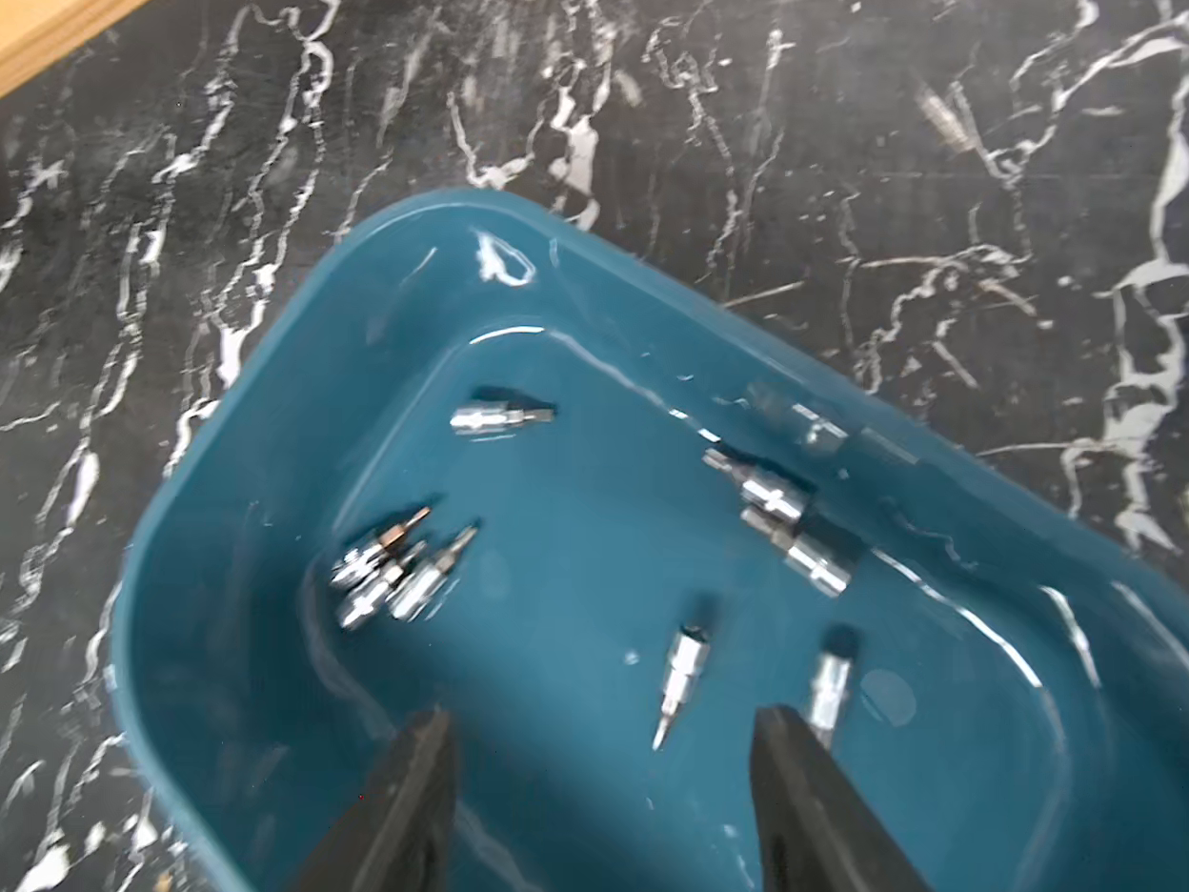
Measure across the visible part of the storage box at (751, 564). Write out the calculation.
Physical size: about 23.8 cm
Endpoints: (125, 564), (1148, 564)
Size in the image = 1148 - 125 = 1023 px
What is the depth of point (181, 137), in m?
0.31
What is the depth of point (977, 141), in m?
0.22
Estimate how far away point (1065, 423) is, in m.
0.19
